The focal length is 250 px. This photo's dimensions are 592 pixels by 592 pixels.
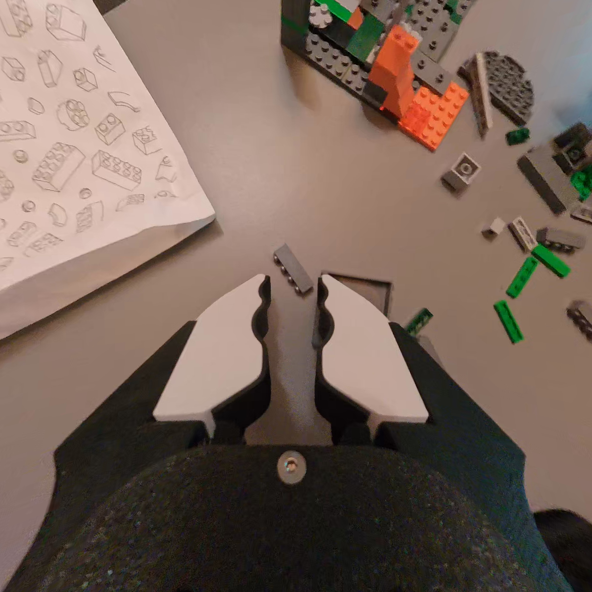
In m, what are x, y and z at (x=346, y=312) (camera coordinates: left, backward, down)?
(-0.020, -0.099, 0.007)

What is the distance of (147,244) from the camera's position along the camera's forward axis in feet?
0.459

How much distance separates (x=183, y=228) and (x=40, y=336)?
0.355 feet

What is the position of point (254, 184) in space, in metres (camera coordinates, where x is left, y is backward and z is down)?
(0.027, -0.164, -0.074)

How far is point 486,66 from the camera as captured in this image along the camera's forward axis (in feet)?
0.583

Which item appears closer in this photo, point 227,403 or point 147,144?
point 227,403

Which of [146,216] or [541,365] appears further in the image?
[541,365]

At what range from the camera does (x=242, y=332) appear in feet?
0.288

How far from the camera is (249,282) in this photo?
0.117 metres

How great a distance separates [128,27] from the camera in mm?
157

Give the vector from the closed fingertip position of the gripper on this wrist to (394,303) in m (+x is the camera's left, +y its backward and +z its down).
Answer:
(-0.070, -0.030, 0.015)

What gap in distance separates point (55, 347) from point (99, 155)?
0.120 metres

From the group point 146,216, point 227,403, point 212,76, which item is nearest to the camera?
point 227,403

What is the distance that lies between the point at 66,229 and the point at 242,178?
0.105 metres

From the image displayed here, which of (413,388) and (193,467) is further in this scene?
(413,388)

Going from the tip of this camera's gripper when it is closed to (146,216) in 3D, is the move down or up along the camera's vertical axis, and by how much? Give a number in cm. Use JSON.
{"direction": "up", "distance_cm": 3.4}

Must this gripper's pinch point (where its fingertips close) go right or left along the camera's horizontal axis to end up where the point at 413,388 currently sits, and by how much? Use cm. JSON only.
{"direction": "right", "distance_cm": 3.4}

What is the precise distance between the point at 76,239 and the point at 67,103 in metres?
0.086

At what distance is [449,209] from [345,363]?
163 mm

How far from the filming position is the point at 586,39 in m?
0.192

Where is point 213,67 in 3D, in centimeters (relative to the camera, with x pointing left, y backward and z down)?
(5.4, -16.2, -14.9)

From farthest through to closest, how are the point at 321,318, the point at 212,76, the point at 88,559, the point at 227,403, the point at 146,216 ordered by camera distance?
the point at 212,76 → the point at 146,216 → the point at 321,318 → the point at 227,403 → the point at 88,559

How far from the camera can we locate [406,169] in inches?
6.93

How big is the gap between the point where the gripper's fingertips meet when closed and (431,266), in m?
0.103

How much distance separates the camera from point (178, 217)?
0.140 m

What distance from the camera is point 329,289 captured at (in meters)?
0.113

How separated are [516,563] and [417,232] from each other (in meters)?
0.171
